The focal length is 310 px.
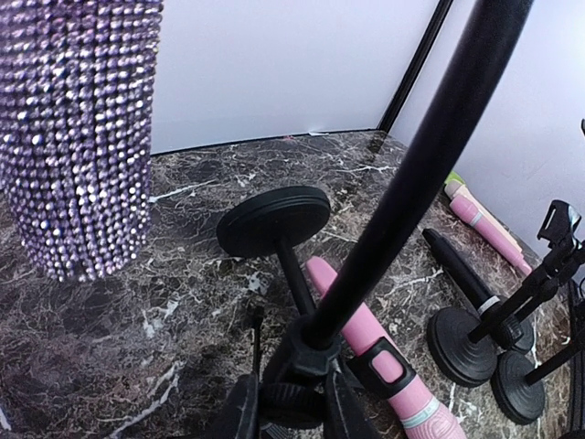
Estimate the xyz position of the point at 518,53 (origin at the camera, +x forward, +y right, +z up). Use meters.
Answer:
(0.598, 0.633, 0.453)

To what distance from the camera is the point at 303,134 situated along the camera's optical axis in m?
0.689

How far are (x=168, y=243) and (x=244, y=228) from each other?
101 millimetres

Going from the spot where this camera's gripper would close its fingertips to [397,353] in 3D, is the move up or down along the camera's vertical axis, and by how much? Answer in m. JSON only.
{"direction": "down", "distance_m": 0.054}

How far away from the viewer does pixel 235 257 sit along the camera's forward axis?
328mm

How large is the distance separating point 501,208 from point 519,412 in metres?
0.668

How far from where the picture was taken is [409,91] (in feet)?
2.832

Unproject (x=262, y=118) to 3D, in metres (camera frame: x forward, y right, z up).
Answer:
(0.564, -0.041, 0.191)

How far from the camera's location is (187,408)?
0.646 ft

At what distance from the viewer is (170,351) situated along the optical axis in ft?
0.745

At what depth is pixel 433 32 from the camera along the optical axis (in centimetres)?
73.4

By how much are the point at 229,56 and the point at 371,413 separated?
1.588ft

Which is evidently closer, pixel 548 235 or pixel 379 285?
pixel 548 235

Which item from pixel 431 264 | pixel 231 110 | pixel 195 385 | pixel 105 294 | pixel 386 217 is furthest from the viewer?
pixel 231 110

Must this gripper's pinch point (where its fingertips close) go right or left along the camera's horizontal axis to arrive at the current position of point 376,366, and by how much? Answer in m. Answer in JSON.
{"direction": "right", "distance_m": 0.071}

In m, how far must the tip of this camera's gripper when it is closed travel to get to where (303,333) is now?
0.019

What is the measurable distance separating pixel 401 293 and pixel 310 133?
0.446 metres

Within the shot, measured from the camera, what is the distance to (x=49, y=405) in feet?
0.504

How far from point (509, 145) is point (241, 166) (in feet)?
2.408

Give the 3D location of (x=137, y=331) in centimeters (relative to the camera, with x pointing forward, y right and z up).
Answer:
(22.9, -12.2, -9.1)

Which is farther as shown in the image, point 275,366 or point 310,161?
point 310,161

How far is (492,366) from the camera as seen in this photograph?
29.3cm

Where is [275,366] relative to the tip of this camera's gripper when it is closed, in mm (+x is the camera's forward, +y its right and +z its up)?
(2, -6, 7)

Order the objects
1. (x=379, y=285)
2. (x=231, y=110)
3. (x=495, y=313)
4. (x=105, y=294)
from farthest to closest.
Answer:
(x=231, y=110), (x=379, y=285), (x=495, y=313), (x=105, y=294)

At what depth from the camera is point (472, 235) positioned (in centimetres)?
56.7

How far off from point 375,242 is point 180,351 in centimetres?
21.7

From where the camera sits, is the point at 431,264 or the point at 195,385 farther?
the point at 431,264
